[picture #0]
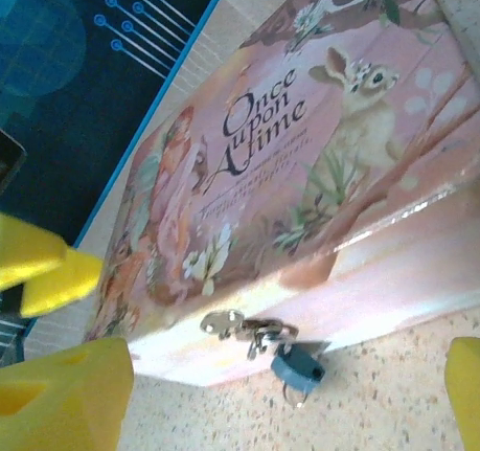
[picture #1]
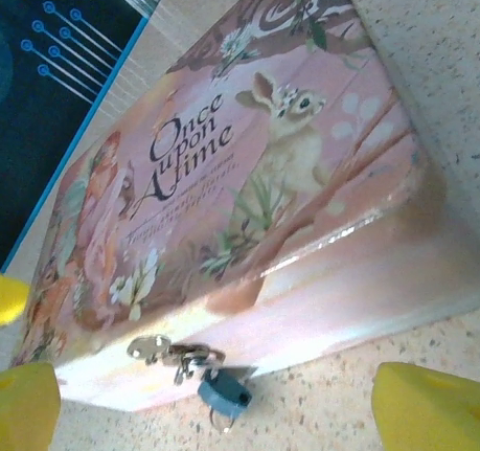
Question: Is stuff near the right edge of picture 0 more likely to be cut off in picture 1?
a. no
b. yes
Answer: a. no

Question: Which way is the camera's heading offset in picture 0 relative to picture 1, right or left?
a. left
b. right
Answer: a. left

